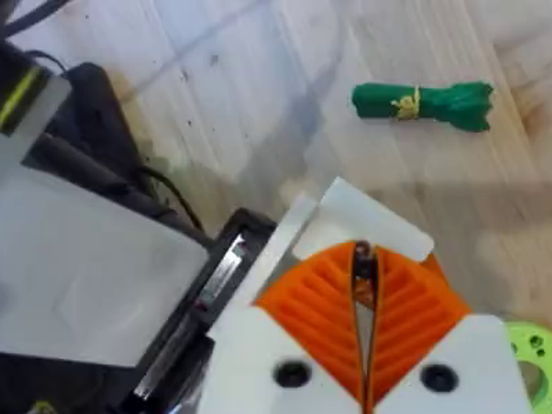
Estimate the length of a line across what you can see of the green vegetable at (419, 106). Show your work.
Real size ≈ 9.4 cm
Edge pixels: (355, 106), (490, 106)
Size in the image = 490 − 355 = 135 px
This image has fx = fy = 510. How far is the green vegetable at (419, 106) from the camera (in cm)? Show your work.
Distance = focal length × real size / size in the image = 510 × 9.4 / 135 = 35.5 cm
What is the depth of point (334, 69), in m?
0.379
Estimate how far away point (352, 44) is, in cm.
37.6
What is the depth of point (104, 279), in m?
0.173
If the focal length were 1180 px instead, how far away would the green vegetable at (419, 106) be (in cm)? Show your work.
Distance = focal length × real size / size in the image = 1180 × 9.4 / 135 = 82.2 cm
